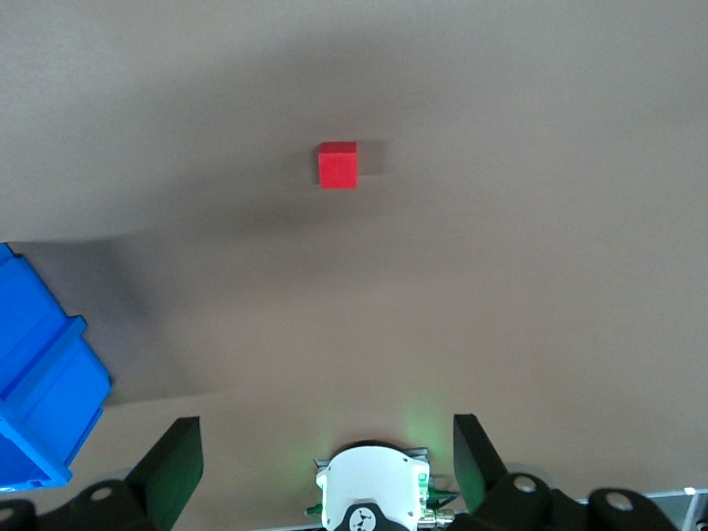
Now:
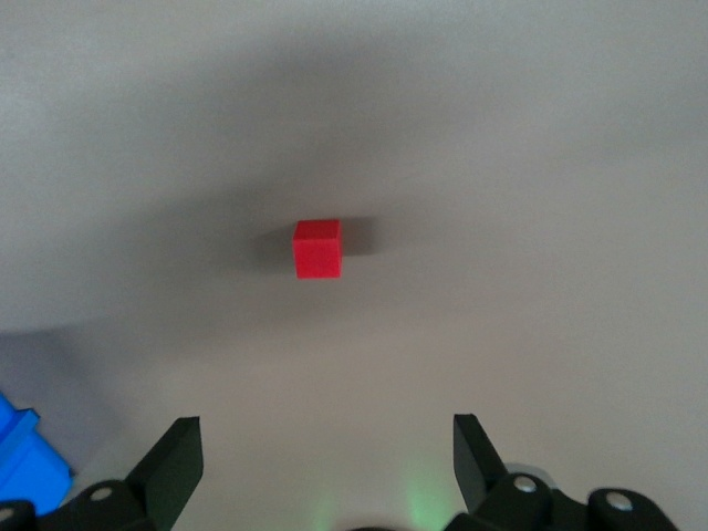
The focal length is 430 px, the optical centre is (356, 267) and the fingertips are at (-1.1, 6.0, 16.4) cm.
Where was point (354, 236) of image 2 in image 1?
[370, 155]
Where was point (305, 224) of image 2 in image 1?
[328, 143]
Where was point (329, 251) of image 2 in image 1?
[349, 165]
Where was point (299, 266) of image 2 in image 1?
[322, 176]
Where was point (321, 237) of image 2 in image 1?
[342, 151]
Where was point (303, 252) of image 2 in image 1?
[327, 164]
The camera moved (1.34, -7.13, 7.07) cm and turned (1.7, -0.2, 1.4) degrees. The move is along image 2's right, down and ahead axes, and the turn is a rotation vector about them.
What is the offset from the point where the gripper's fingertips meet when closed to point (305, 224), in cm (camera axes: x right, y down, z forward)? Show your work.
Same point in image 1: (328, 143)
Lens distortion: small
Corrected for the turn = (328, 143) rotated by (-1.7, 0.2, -1.4) degrees = (327, 157)
Disparity in y = 157 - 224 = -67 px
Pixels from centre = 157 - 267 = -110 px
Depth = (focal length * move down - pixels from centre * move ahead) / disparity = (430 * (-7.13) - (-110) * 7.07) / (-67) = (-3065.9 - (-777.7)) / (-67) = -2288.2 / (-67) = 34.2 cm
Right of the camera = (x - centre x) * depth / focal length = (305 - 356) * 34.2 / 430 = -4.1 cm
Down from the camera = (y - centre y) * depth / focal length = (224 - 267) * 34.2 / 430 = -3.4 cm
From the fingertips = (right, down, depth) - fingertips = (-4.1, -3.4, 34.2) - (-1.1, 6.0, 16.4) = (-3.0, -9.4, 17.8) cm
If I closed now, would that point be between the fingertips? no
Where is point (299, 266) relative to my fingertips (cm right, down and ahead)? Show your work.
Same point in image 1: (322, 176)
Lens distortion: small
Corrected for the turn = (322, 176) rotated by (-1.7, 0.2, -1.4) degrees = (322, 190)
Disparity in y = 190 - 266 = -76 px
Pixels from centre = 190 - 267 = -77 px
Depth = (focal length * move down - pixels from centre * move ahead) / disparity = (430 * (-7.13) - (-77) * 7.07) / (-76) = (-3065.9 - (-544.39)) / (-76) = -2521.51 / (-76) = 33.2 cm
Right of the camera = (x - centre x) * depth / focal length = (299 - 356) * 33.2 / 430 = -4.4 cm
Down from the camera = (y - centre y) * depth / focal length = (266 - 267) * 33.2 / 430 = -0.1 cm
From the fingertips = (right, down, depth) - fingertips = (-4.4, -0.1, 33.2) - (-1.1, 6.0, 16.4) = (-3.3, -6.1, 16.8) cm
If I closed now, would that point be between the fingertips? no
